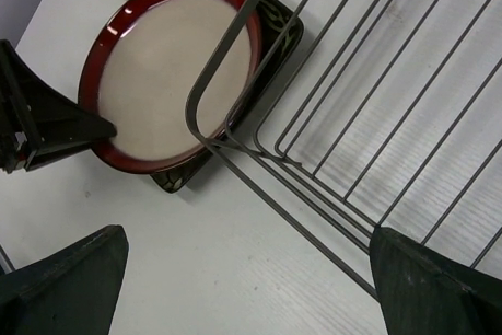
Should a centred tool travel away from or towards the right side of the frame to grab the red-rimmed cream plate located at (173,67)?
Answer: away from
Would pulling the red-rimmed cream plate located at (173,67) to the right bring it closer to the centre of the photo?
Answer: yes
